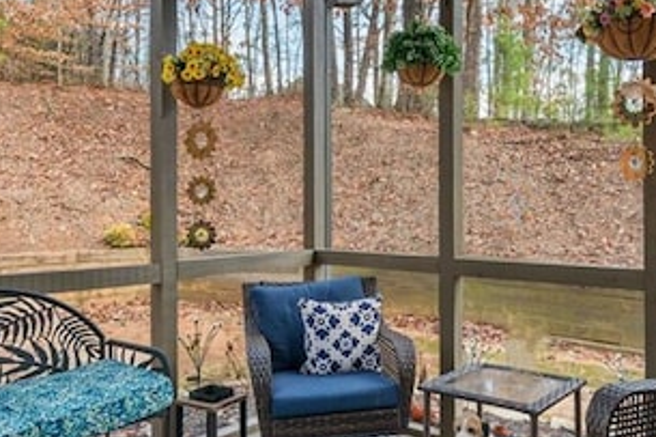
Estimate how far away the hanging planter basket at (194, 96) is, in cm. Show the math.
Opposite edges: (171, 91), (225, 90)
True size ~ 27.8 cm
Size in the image = sqrt((225 - 171)**2 + (91 - 90)**2) = 54 px
Focal length ~ 640 px
Depth = focal length * true size / size in the image = 640 * 27.8 / 54 = 329.5 cm
